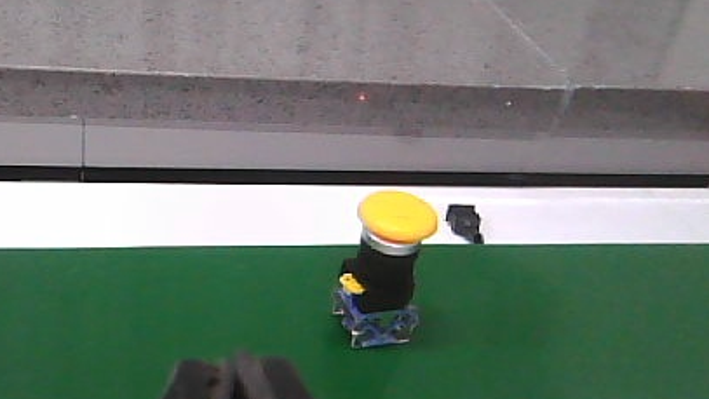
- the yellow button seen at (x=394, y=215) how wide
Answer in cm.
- Just about 3.6 centimetres.
